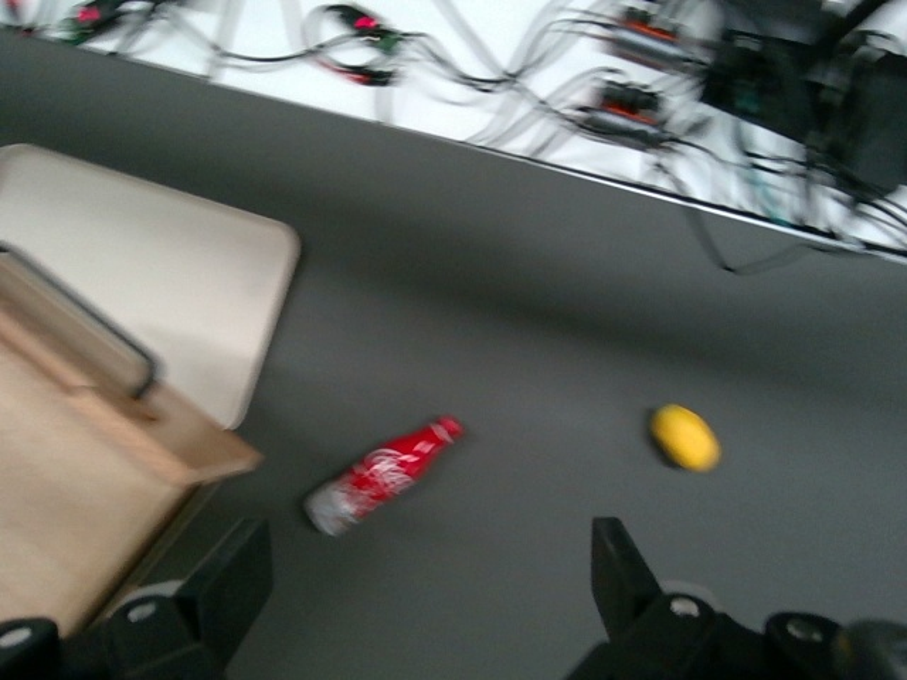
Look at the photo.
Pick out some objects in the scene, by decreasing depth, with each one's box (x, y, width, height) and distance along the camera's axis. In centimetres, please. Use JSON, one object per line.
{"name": "beige tray", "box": [0, 144, 299, 284], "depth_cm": 66.2}
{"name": "yellow lemon", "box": [650, 404, 71, 68], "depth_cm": 65.6}
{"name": "red coca-cola bottle", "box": [305, 416, 158, 120], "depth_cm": 62.0}
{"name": "beige tray", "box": [0, 252, 259, 383], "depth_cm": 31.2}

